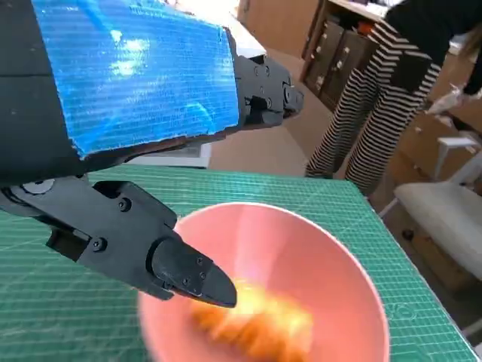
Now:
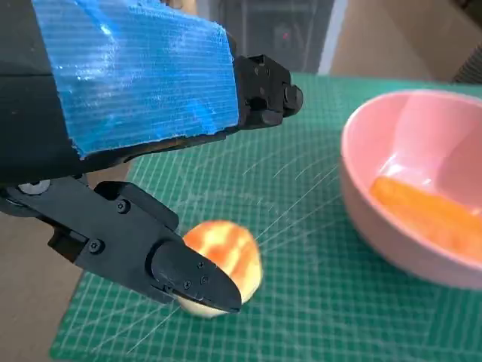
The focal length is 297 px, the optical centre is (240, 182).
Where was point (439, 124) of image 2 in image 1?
[270, 231]
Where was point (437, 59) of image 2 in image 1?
[306, 139]
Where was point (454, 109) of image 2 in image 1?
[280, 219]
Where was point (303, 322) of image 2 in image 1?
out of view
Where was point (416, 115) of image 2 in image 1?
[249, 223]
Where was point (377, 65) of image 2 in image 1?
[259, 141]
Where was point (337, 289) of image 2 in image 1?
out of view
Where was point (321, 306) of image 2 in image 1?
out of view
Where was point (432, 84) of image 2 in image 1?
[281, 178]
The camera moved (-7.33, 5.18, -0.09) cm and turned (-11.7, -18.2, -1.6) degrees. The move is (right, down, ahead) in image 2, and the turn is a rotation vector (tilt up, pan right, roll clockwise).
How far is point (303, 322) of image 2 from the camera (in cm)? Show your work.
Match in image 1: out of view, so can't triangulate
Estimated depth ≈ 24.6 cm
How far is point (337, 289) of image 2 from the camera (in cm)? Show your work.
Match in image 1: out of view, so can't triangulate
Estimated depth ≈ 26.3 cm
